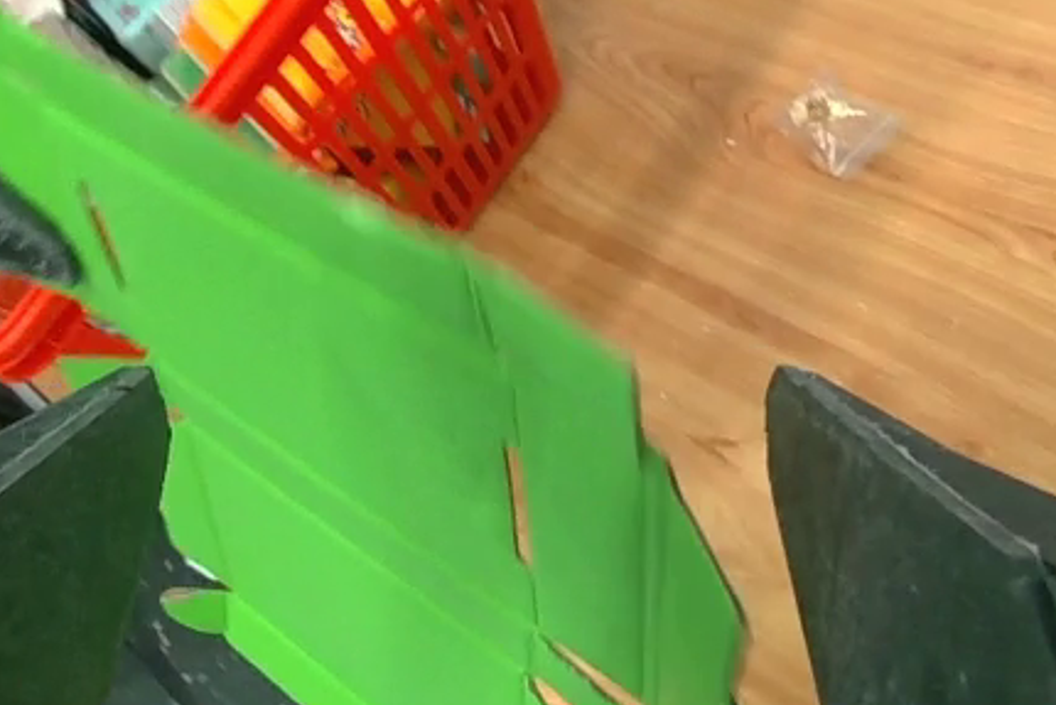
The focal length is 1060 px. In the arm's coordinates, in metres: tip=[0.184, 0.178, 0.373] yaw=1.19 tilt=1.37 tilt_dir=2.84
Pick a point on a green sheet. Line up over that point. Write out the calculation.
Green sheet: at (369, 367)
Going straight down, the gripper lands at: (510, 461)
Gap right in the image ≈ -0.027 m
Gap up in the image ≈ 0.021 m
Image right, in the arm's axes = (cos(yaw), sin(yaw)) = (cos(1.19), sin(1.19)) = (0.372, 0.928)
Image up, in the arm's axes = (-sin(yaw), cos(yaw)) = (-0.928, 0.372)
Move = gap right × image right + gap up × image up = -0.027 × (0.372, 0.928) + 0.021 × (-0.928, 0.372) = (-0.030, -0.017) m
New position = tip + move = (0.184, 0.178) + (-0.030, -0.017) = (0.154, 0.161) m
Length of the move = √((-0.030)² + (-0.017)²) = 0.034 m
Lined up before the move (within 0.02 m)? 0.034 ≥ 0.02, so no
